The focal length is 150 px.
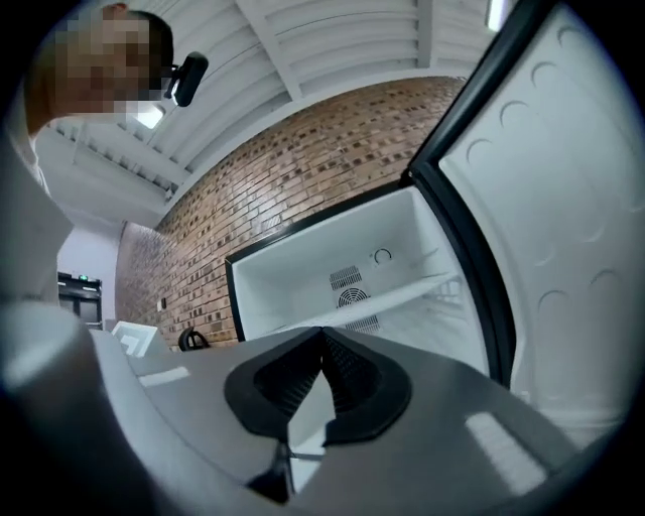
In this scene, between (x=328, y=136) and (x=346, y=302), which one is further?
(x=328, y=136)

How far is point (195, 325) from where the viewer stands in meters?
0.796

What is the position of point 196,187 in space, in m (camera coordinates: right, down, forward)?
(-1.211, -0.632, 1.135)

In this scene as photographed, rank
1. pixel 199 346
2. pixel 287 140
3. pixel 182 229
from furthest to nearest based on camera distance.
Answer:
1. pixel 182 229
2. pixel 287 140
3. pixel 199 346

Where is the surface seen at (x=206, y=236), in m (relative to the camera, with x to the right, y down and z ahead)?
(-0.820, -0.125, 0.912)

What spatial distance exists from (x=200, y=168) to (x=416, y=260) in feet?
6.463

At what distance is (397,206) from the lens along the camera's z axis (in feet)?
0.805

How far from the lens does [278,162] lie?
2.769 feet

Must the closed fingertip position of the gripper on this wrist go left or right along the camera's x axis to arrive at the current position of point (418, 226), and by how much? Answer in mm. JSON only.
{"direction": "right", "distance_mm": 180}

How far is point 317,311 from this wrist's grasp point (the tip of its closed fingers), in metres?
0.335

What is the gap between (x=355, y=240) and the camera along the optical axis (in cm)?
33.3

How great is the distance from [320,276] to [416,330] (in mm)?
303

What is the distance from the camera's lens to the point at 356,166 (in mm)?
685

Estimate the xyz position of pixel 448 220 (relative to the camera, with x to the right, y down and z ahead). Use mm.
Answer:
(165, -44, 163)

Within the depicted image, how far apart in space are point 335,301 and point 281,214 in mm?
535

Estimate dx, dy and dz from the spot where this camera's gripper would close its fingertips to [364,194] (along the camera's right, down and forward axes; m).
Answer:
(0.076, -0.154, 0.134)

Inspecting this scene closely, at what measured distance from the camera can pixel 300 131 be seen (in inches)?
33.92

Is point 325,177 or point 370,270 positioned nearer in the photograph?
point 370,270

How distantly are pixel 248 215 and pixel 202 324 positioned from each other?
0.761 m

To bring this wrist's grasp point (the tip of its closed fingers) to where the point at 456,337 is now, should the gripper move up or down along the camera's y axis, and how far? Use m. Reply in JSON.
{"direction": "down", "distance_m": 0.107}

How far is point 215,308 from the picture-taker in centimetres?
76.2

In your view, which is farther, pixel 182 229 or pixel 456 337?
pixel 182 229

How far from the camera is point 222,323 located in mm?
728

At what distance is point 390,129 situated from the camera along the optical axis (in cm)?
67.9

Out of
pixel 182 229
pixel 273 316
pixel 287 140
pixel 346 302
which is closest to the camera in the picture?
pixel 273 316

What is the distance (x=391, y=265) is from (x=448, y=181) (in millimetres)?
279

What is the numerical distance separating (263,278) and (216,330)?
29.11 inches
